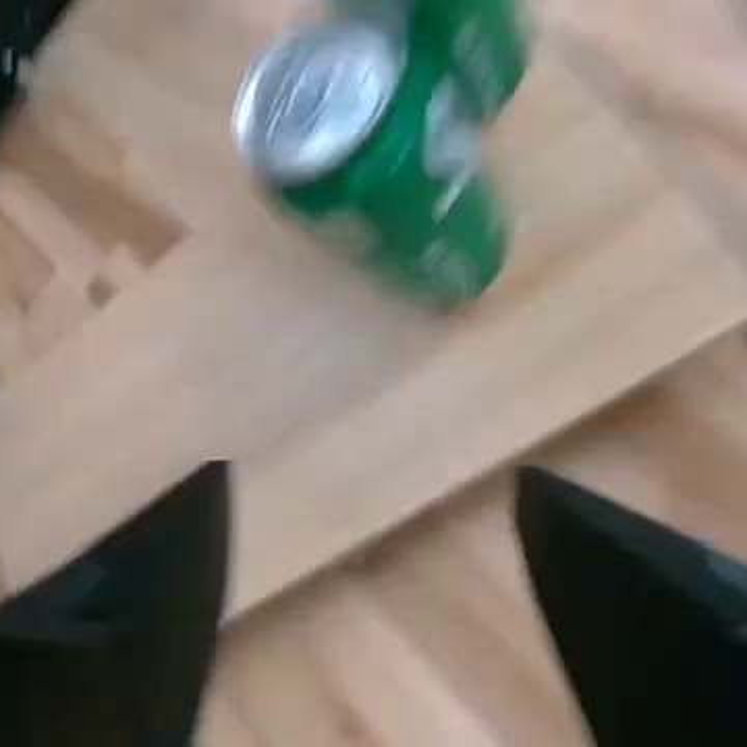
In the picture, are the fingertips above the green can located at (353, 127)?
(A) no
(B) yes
(A)
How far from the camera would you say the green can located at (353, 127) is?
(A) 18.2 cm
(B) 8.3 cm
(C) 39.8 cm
(A)
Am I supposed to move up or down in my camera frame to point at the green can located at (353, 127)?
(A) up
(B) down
(A)
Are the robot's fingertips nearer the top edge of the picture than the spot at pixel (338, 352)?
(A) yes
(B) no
(B)
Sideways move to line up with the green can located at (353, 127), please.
0.4 cm left.
